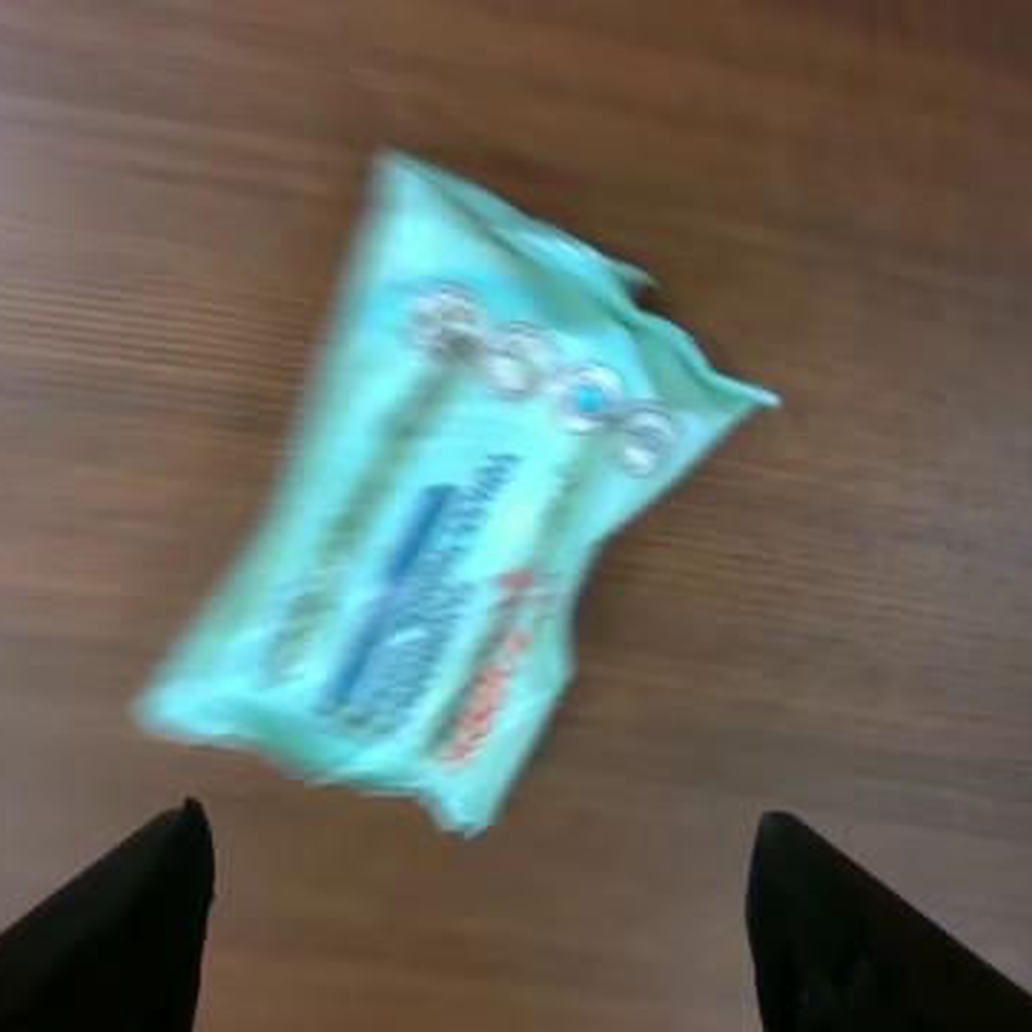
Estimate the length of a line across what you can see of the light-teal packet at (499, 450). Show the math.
Physical span ≈ 11.7 cm
Edges: (352, 783), (590, 249)
Span in pixels = √((590 - 352)² + (783 - 249)²) = 585 px
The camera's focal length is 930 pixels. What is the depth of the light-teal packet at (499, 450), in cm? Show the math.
Distance from the camera = focal length · physical span / span in pixels = 930 · 11.7 / 585 = 18.6 cm
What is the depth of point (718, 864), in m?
0.235
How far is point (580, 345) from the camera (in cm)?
17.3
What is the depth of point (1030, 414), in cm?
20.8
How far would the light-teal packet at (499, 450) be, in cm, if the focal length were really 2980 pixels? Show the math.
Distance from the camera = focal length · physical span / span in pixels = 2980 · 11.7 / 585 = 59.6 cm
